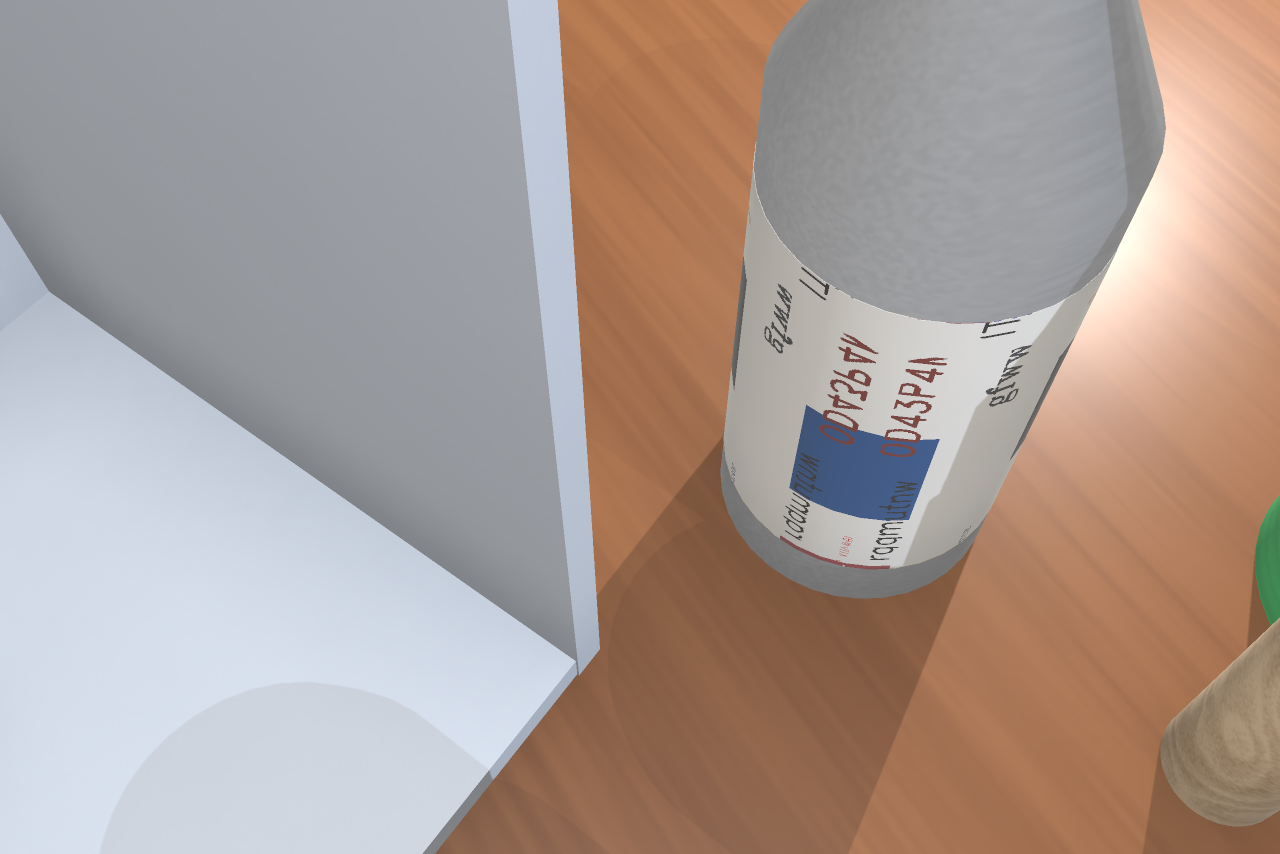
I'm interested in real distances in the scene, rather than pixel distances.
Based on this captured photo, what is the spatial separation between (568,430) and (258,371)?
9.2 cm

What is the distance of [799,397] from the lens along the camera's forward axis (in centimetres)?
23.0

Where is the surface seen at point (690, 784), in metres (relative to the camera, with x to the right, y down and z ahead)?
(0.010, 0.072, 0.262)

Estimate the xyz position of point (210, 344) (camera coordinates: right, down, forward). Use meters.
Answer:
(-0.088, -0.017, 0.266)

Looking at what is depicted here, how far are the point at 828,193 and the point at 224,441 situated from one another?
16.8 centimetres

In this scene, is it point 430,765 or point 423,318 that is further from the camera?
point 430,765

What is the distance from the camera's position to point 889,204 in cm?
18.3

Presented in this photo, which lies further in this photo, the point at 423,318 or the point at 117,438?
the point at 117,438

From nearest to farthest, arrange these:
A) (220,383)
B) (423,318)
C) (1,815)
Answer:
(423,318)
(1,815)
(220,383)

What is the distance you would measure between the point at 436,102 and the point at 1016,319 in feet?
0.324

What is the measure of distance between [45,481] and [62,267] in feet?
0.160

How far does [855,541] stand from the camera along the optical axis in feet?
0.856

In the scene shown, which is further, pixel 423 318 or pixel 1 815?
pixel 1 815

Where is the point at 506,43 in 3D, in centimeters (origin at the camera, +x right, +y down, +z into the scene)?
(-1.3, -3.8, 12.8)

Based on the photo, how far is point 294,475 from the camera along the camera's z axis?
0.291 meters

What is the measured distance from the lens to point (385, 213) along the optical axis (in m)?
0.172

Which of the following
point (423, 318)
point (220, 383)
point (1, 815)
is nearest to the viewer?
point (423, 318)

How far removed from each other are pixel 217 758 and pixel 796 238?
0.509 ft

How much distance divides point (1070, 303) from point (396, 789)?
155 mm

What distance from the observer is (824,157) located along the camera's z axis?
0.186 m

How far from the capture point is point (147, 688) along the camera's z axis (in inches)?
10.43

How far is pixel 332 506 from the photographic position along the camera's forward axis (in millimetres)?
287

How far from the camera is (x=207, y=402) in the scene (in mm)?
301
